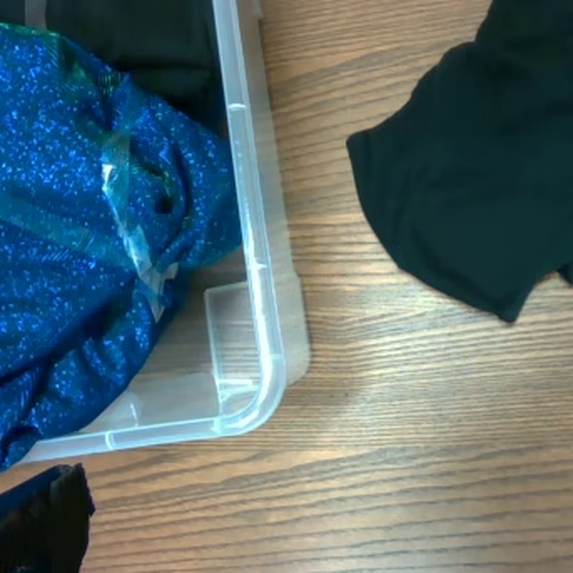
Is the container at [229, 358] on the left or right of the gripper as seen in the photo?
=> left
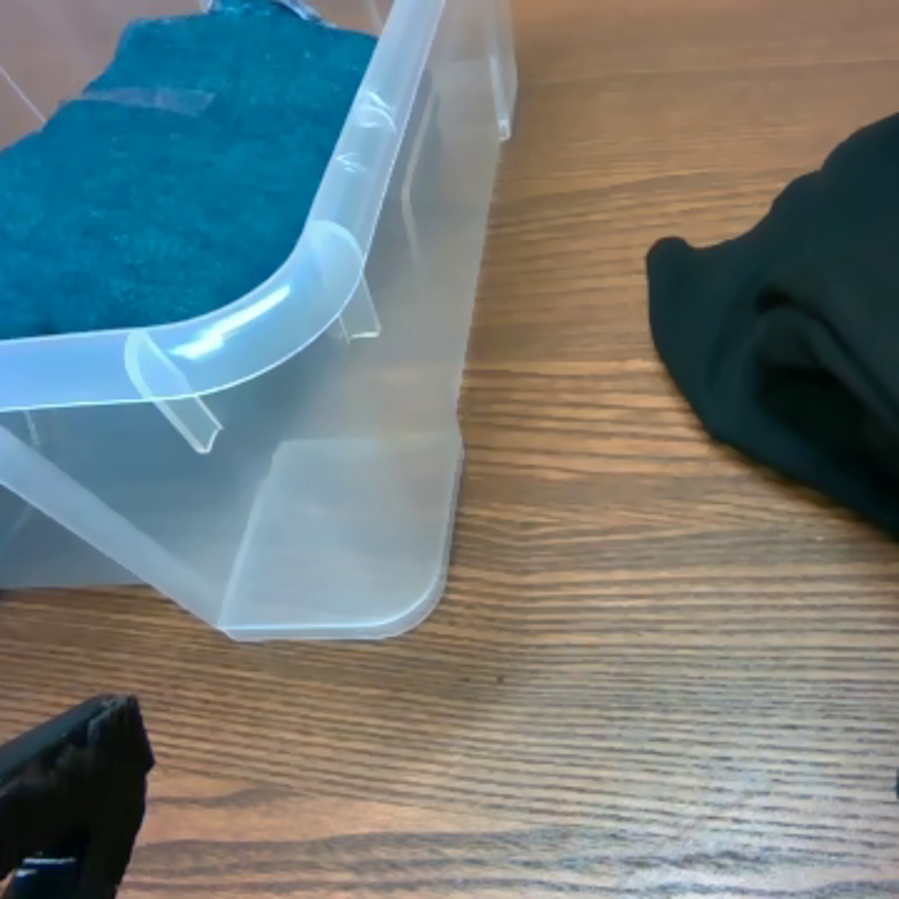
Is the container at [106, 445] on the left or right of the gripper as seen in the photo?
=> left
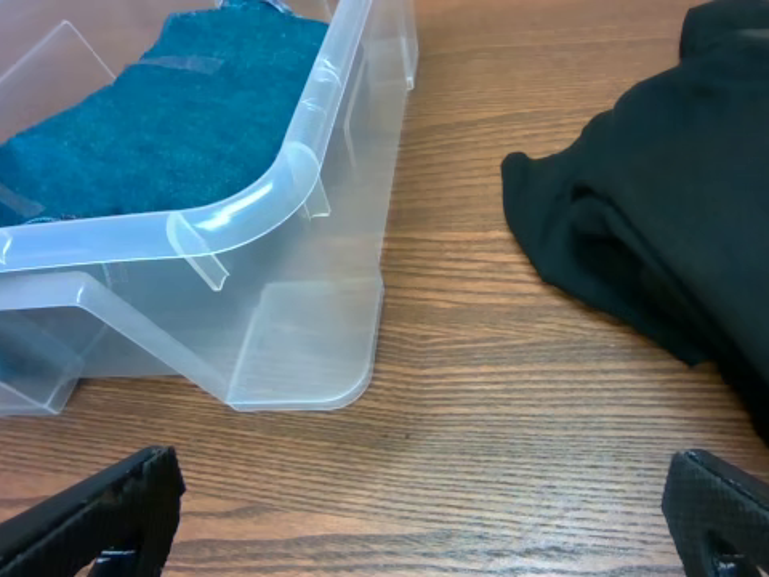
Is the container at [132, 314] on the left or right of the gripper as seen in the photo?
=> left
